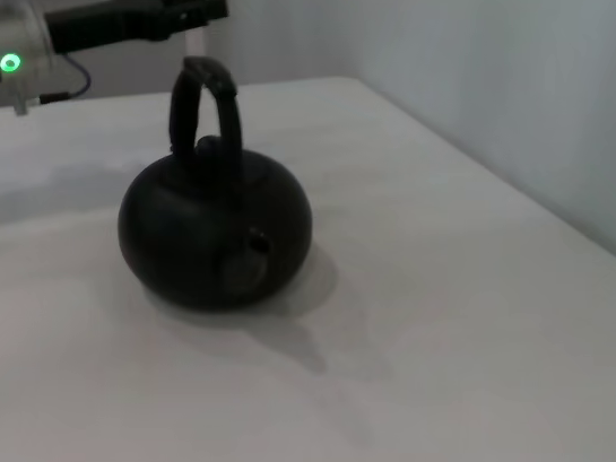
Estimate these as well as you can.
1. How far back from the lens is pixel (x=589, y=308) in metres? Round it.
0.46 m
2. Let me know the depth of pixel (x=15, y=285). Use metres. Round it.
0.49 m
3. Pixel (x=400, y=159) closer than pixel (x=165, y=273)? (yes/no)
No
4. Camera distance of pixel (x=188, y=373) in metres? Round it.
0.41 m
5. Please report the distance between the lens and pixel (x=473, y=332). Use metres. Round it.
0.44 m
6. Give me the range from the camera to pixel (x=337, y=358). Use metres. Round it.
0.42 m
7. How far is it from pixel (x=473, y=332) over to pixel (x=188, y=373) in metres? Round it.
0.18 m
8. In the actual world, pixel (x=400, y=159) is how far from pixel (x=15, y=285) in metres? Round it.
0.36 m
